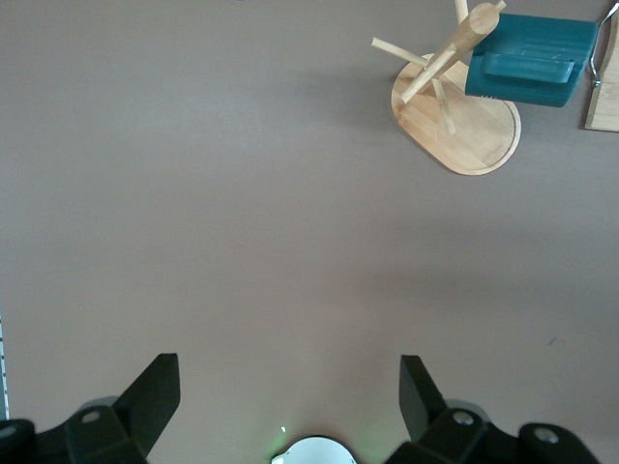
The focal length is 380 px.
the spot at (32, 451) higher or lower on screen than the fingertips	lower
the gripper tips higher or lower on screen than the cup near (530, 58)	lower
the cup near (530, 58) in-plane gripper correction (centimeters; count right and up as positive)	[20.7, 20.7]
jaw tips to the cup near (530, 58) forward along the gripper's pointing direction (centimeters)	19.1
